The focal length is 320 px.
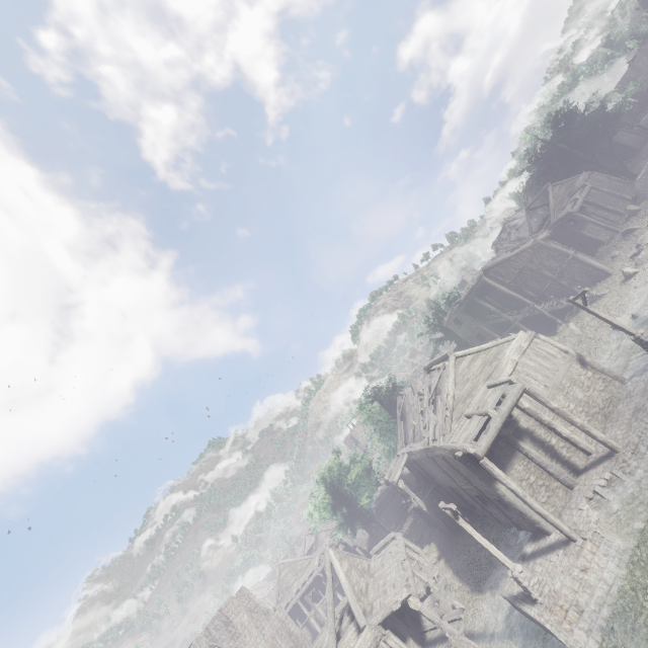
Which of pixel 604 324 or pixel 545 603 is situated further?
pixel 604 324

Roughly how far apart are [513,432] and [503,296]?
21.0 metres

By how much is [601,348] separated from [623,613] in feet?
58.7

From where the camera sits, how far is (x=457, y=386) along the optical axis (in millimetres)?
19109

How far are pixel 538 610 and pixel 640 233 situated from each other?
107ft

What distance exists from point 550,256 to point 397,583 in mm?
30401

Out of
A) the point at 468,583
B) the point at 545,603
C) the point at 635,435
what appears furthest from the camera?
the point at 468,583

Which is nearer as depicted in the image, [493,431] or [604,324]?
[493,431]

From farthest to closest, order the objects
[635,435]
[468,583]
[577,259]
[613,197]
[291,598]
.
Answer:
1. [291,598]
2. [613,197]
3. [577,259]
4. [468,583]
5. [635,435]

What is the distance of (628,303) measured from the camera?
80.8 ft

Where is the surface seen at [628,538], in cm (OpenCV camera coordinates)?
(1236, 870, 1316)

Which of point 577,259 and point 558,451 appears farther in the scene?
point 577,259

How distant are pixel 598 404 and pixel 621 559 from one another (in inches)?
320

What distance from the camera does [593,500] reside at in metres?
14.8

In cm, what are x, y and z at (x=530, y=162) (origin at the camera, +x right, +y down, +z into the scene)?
(2927, -2294, 4603)

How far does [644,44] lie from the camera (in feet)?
213

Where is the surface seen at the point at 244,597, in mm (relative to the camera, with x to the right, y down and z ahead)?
(-8425, 29031, 34344)

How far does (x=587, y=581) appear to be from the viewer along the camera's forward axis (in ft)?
41.1

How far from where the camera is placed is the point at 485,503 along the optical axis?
1975 cm

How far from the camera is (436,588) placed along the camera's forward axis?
1934cm

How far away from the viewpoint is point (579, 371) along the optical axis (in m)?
19.1

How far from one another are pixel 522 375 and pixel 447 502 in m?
15.1

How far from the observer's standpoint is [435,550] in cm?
2411
